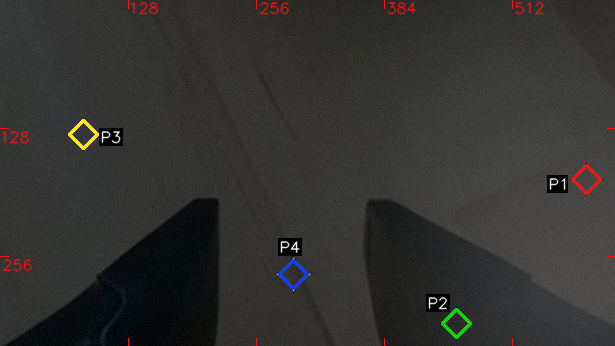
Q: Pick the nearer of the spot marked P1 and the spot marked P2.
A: The spot marked P2.
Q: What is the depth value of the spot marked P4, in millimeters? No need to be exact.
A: 185 mm.
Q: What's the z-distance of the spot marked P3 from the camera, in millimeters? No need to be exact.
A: 187 mm.
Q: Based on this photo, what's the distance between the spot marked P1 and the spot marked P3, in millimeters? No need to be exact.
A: 150 mm.
